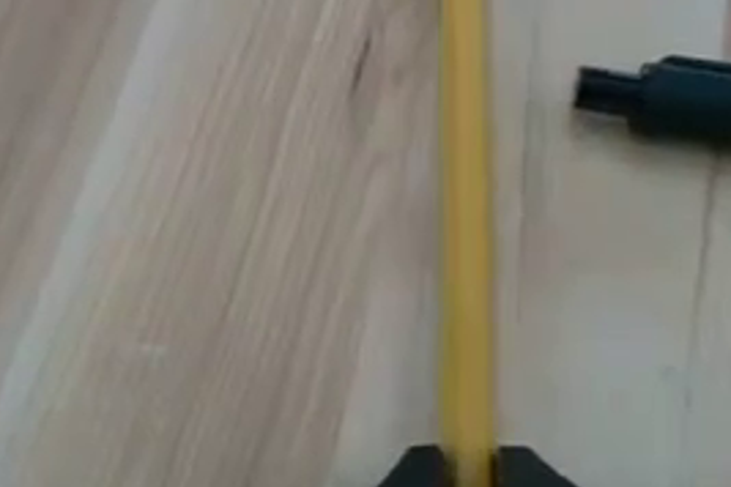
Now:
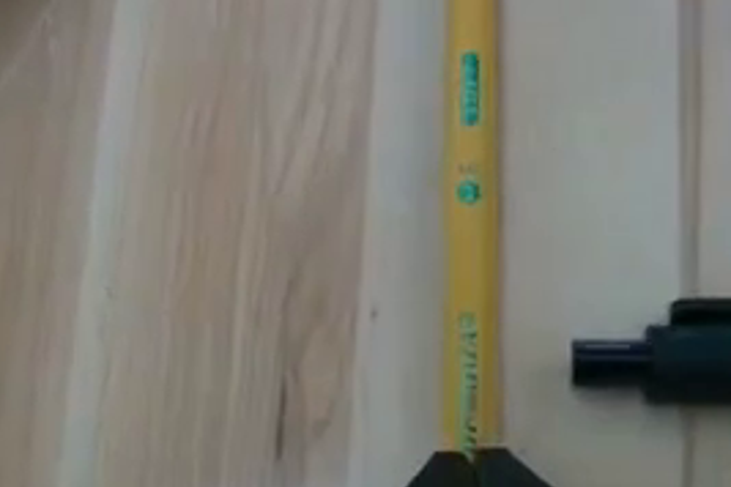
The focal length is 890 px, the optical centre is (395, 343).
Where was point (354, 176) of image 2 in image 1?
out of view
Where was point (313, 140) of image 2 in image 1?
out of view
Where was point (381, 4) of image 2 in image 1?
out of view
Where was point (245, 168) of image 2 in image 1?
out of view
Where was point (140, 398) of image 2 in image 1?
out of view
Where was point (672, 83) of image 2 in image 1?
out of view
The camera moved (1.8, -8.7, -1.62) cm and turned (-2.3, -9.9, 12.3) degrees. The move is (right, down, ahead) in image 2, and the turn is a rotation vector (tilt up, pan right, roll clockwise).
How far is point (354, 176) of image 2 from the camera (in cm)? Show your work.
Same point in image 1: out of view, so can't triangulate
Depth by eye ≈ 13.0 cm
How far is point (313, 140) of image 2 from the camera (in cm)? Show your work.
Same point in image 1: out of view, so can't triangulate
Depth by eye ≈ 13.3 cm
